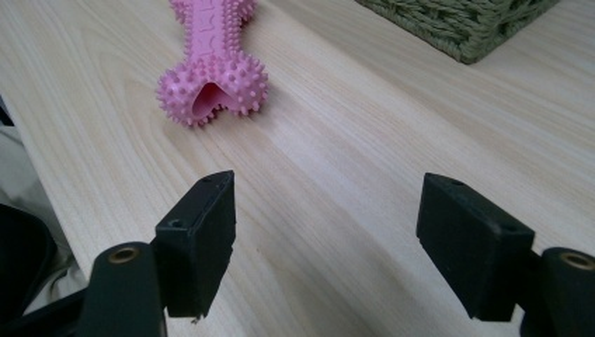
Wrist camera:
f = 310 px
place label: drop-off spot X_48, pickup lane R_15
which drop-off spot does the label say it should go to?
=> drop-off spot X_48
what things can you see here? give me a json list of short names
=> ["pink bone-shaped toy", "green woven basket", "light wood table", "black gripper fingers"]
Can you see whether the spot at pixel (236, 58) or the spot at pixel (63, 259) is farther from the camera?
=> the spot at pixel (63, 259)
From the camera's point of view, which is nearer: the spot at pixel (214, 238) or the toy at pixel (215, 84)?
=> the spot at pixel (214, 238)
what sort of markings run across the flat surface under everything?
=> it has pale, streaky wood grain lines running diagonally.
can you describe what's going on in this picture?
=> a black two-fingered gripper is open over a pale wood-look table with nothing between its fingers. a pink, spiky bone-shaped toy lies near the top left, and the corner of a green woven basket shows at the top right. some beige fabric and something dark are visible past the table's left edge.
